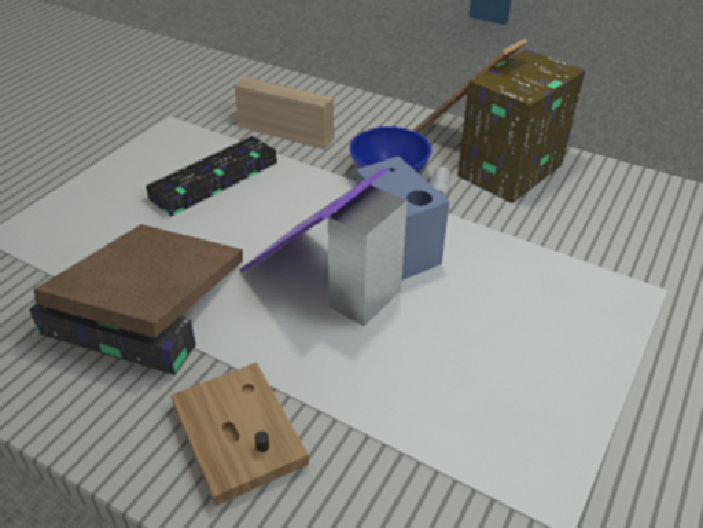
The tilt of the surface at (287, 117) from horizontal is 90°.
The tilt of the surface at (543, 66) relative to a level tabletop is 0°.
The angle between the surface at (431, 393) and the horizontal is 0°.
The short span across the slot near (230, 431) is 0.010 meters.
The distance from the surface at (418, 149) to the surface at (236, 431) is 0.412 meters.
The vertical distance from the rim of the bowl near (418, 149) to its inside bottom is 0.031 meters.
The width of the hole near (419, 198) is 0.024 meters.
